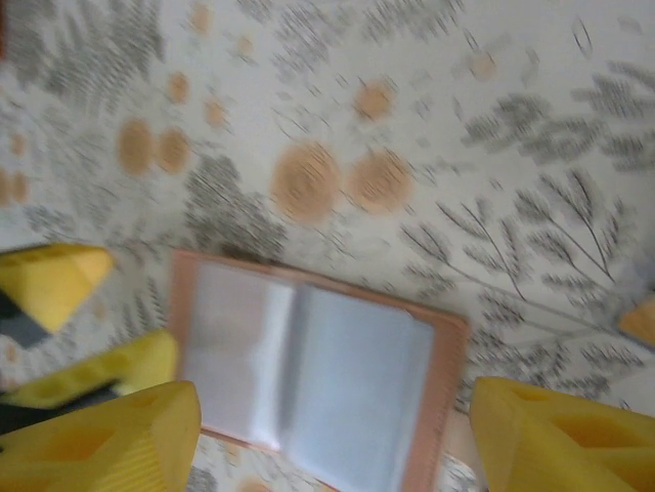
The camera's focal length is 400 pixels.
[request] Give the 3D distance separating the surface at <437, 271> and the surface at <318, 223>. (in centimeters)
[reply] 6.4 cm
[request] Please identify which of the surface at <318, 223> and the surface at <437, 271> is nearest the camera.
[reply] The surface at <437, 271>
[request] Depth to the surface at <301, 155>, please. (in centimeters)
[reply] 20.8 cm
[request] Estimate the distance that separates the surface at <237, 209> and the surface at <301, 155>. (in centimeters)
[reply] 5.2 cm
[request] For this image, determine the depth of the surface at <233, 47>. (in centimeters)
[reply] 22.8 cm
